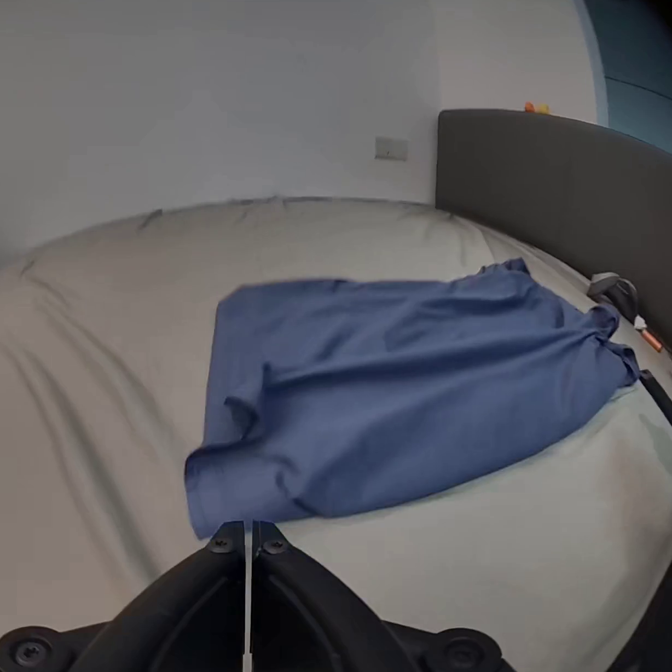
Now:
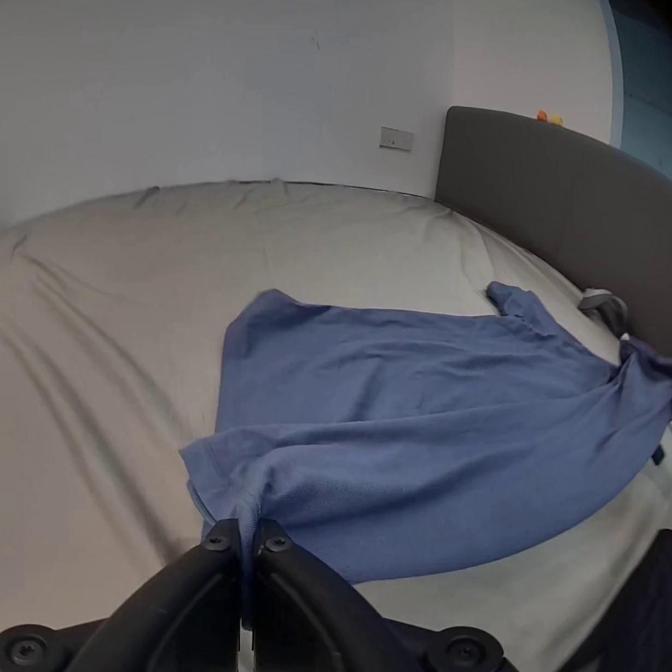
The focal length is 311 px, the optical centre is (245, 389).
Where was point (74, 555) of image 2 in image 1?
[47, 549]
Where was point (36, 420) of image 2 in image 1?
[27, 422]
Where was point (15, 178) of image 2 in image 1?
[22, 206]
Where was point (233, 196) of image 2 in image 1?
[233, 214]
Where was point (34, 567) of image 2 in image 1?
[9, 560]
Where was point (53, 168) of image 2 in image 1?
[58, 195]
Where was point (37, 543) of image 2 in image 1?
[14, 537]
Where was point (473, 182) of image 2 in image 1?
[471, 183]
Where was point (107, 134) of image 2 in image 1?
[109, 161]
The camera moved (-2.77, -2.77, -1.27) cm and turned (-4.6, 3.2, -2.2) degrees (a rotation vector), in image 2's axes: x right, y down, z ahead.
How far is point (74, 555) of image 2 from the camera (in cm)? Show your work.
Match in image 1: (47, 549)
Lens distortion: too large to triangulate
Depth ≈ 18.5 cm
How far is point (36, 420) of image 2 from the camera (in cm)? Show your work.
Match in image 1: (27, 422)
Lens distortion: too large to triangulate
Depth ≈ 27.1 cm
